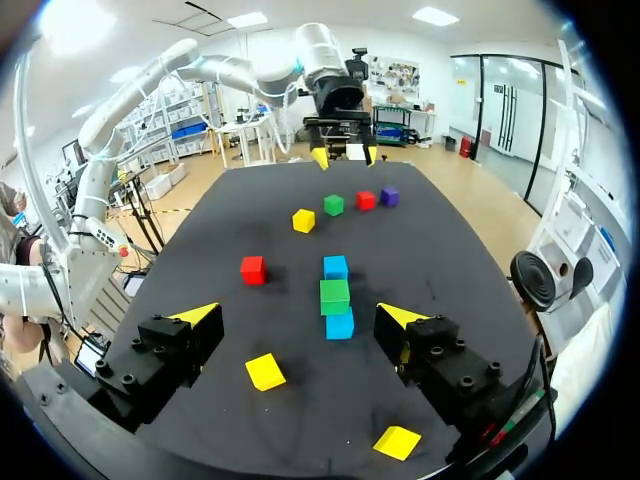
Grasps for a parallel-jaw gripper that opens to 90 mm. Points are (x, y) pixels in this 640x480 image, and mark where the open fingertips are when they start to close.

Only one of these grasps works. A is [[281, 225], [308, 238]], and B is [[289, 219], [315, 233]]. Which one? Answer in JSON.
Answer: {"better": "B", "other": "slips"}

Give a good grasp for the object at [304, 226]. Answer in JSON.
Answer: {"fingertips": [[292, 229], [316, 219]]}

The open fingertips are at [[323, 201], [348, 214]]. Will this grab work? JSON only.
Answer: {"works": true}

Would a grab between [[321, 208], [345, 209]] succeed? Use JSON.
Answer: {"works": true}

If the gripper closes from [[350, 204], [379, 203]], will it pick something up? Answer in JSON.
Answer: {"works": true}

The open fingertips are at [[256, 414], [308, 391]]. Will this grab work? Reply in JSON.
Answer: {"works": false, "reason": "misses"}

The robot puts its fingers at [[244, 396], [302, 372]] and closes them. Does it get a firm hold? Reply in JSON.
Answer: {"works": true}

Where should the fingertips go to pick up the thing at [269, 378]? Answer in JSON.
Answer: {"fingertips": [[246, 382], [290, 366]]}

